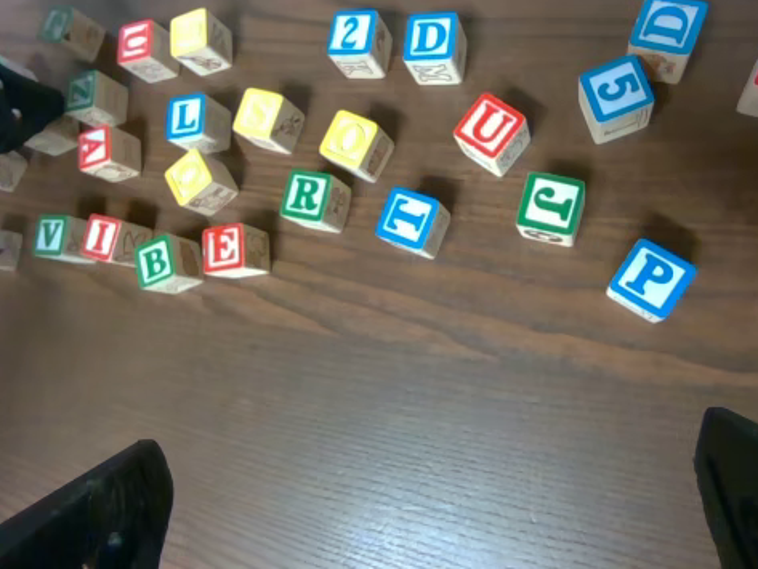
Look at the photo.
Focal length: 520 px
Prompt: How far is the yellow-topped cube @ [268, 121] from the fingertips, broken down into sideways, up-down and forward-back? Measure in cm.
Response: 9.5 centimeters left, 2.5 centimeters up, 27.0 centimeters forward.

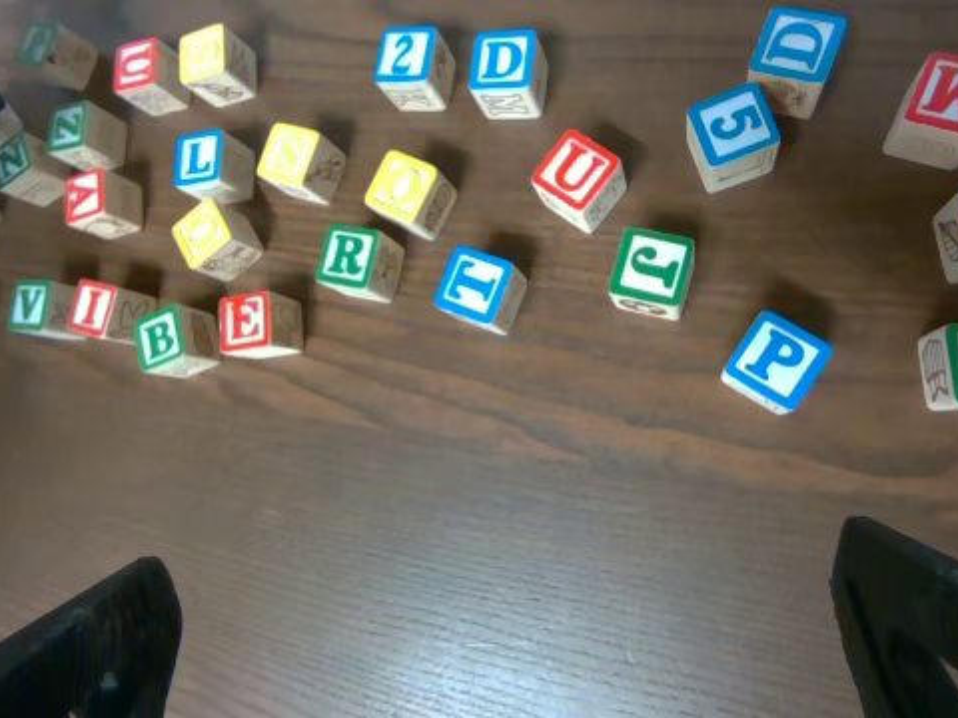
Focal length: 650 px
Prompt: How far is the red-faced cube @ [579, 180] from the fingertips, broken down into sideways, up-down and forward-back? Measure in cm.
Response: 4.1 centimeters right, 2.3 centimeters up, 22.0 centimeters forward.

